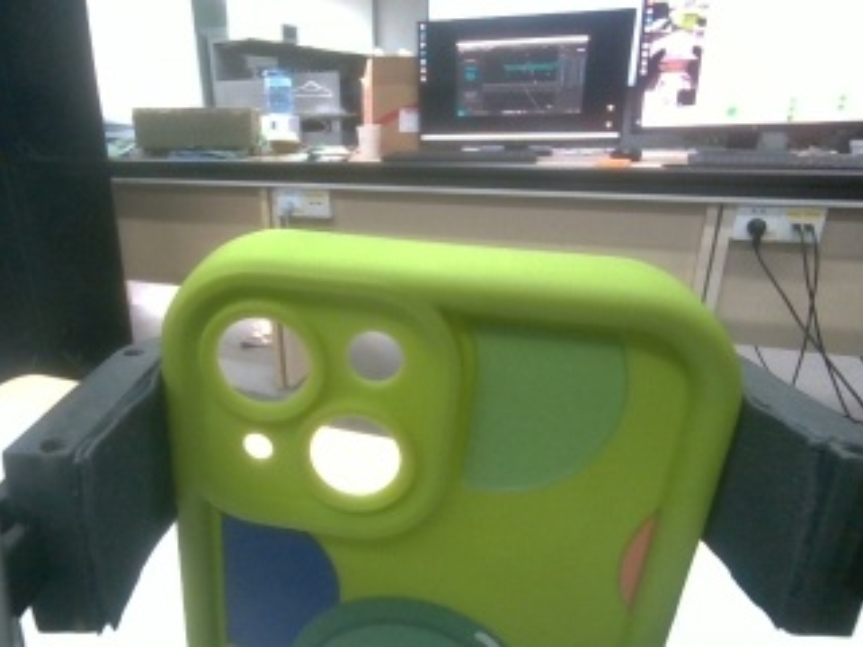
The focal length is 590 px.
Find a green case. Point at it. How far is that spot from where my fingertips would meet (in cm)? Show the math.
Where the fingertips would meet: pixel (413, 358), depth ≈ 11.2 cm
Green case: pixel (449, 494), depth ≈ 8.4 cm
Forward = object depth − fingertip depth = 8.4 − 11.2 = -2.8 cm
Right of the fingertips ≈ 0.3 cm
Down from the fingertips ≈ 1.8 cm
Straight-line distance = √(forward² + right² + down²) = √((-2.8)² + 0.3² + 1.8²) = 3.3 cm
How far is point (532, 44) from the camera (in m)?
1.670
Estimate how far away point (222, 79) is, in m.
3.637
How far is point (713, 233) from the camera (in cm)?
136.0
